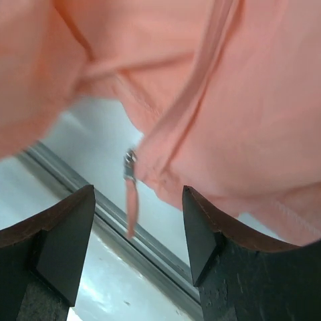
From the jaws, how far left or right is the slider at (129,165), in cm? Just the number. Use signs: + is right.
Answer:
-1.1
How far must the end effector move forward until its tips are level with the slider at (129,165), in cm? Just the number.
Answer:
6.9
